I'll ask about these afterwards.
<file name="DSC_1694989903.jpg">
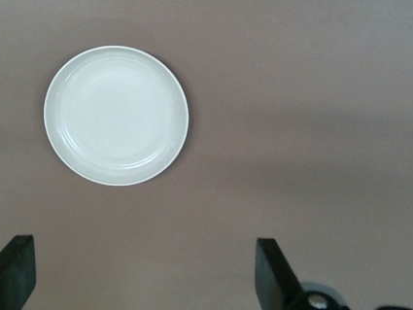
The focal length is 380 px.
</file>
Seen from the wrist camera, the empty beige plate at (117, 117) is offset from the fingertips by 66 mm to the left.
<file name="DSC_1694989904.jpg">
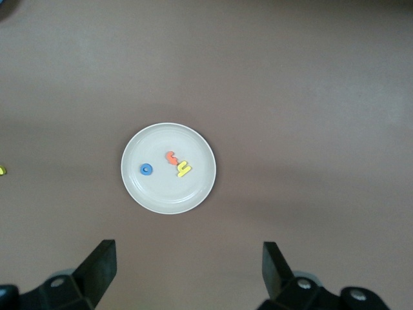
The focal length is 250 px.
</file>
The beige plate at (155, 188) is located 403 mm from the end effector's fingertips.
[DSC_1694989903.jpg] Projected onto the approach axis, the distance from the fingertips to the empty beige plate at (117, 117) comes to 376 mm.
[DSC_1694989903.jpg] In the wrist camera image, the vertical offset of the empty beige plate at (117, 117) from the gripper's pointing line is 5 mm up.
